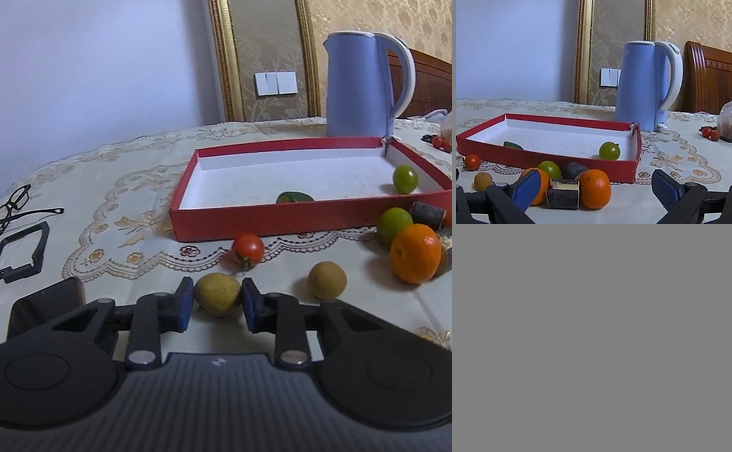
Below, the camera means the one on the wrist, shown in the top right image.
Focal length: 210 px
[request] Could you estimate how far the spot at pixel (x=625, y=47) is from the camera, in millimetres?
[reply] 560 mm.
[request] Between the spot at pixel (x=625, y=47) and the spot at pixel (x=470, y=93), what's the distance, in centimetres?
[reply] 96.3 cm.
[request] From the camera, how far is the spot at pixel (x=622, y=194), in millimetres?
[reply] 258 mm.
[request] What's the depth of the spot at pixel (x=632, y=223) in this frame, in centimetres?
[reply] 20.2 cm.
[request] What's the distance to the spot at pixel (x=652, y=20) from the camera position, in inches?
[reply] 41.0 in.
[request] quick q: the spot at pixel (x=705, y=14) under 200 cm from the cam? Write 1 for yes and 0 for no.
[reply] 1
